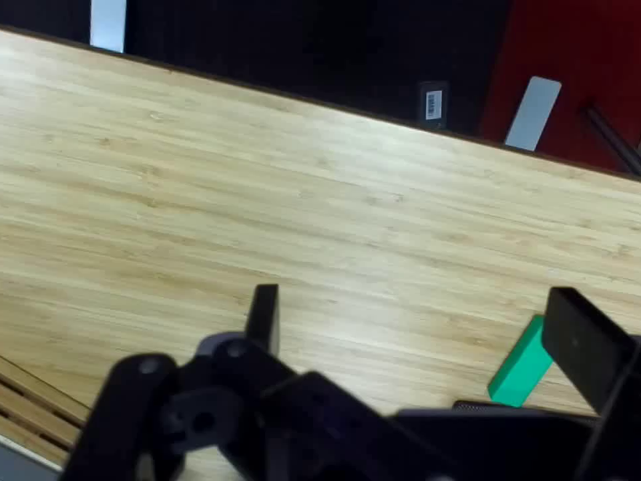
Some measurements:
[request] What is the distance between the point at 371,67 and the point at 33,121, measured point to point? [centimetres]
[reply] 102.0 cm
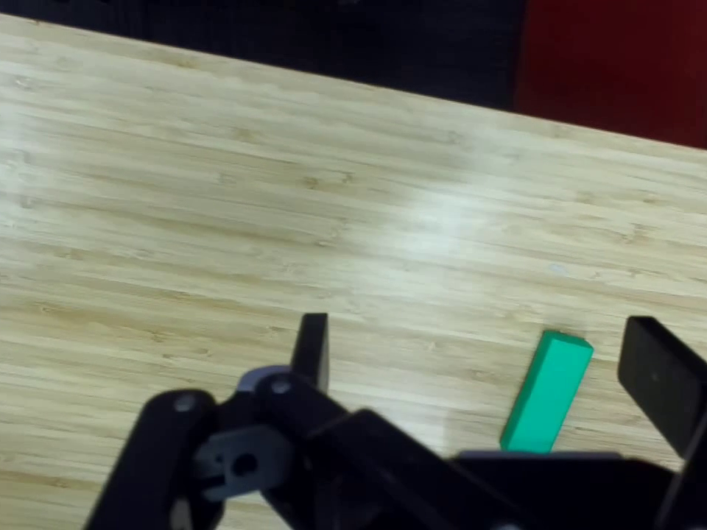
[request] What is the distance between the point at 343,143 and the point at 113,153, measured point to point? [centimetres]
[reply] 13.4 cm
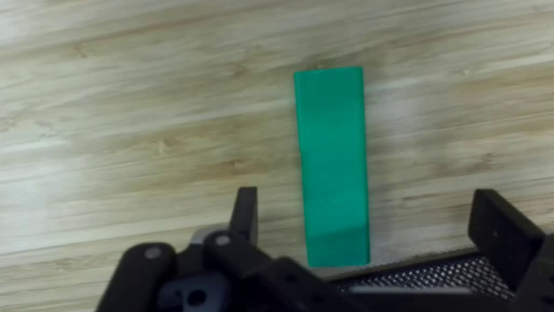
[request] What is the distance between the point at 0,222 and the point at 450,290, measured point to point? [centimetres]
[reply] 21.7 cm
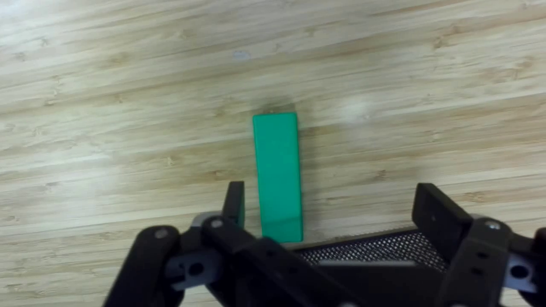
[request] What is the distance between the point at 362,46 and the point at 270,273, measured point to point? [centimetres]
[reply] 16.8 cm
